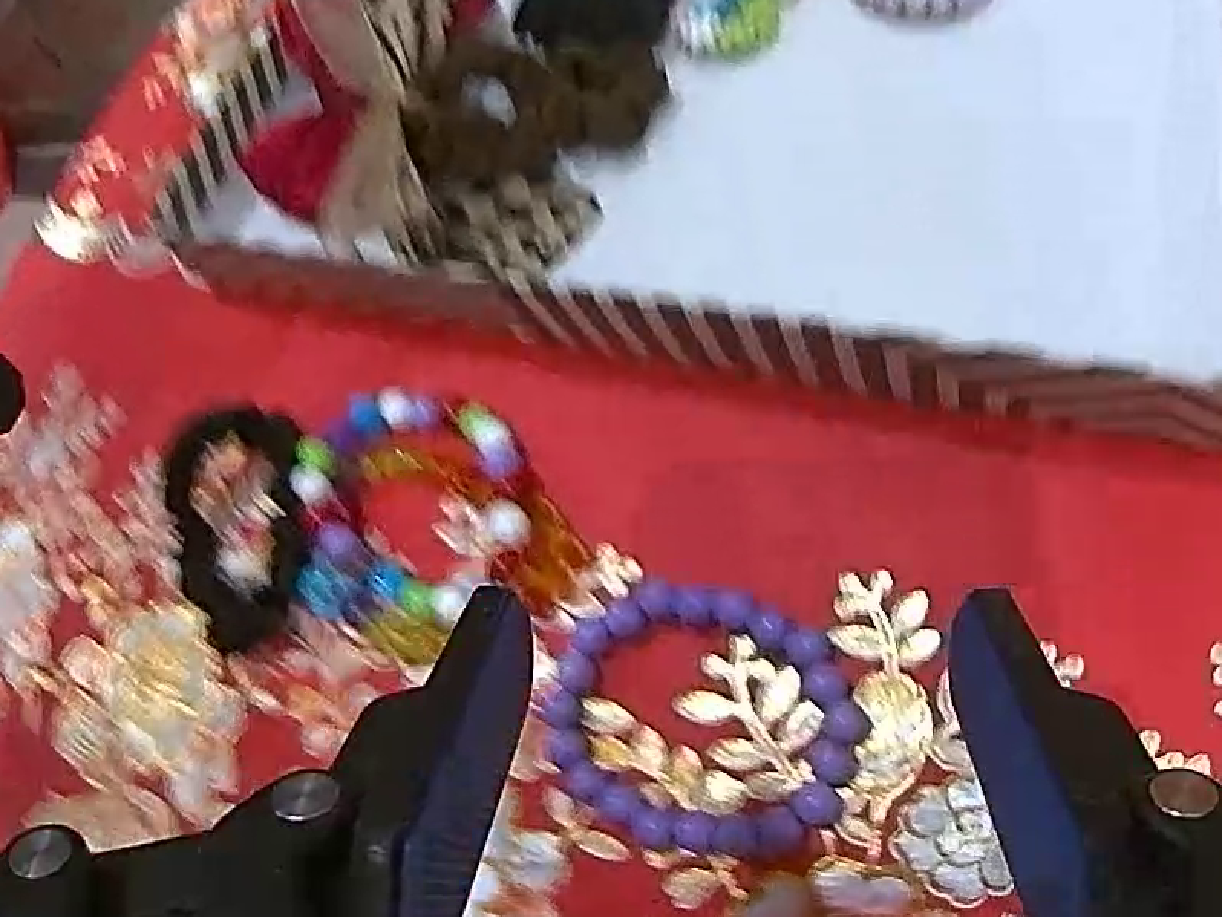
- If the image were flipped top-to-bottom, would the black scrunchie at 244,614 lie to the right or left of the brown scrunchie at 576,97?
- Left
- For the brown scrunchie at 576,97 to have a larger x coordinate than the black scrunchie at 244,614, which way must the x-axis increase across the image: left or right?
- Right
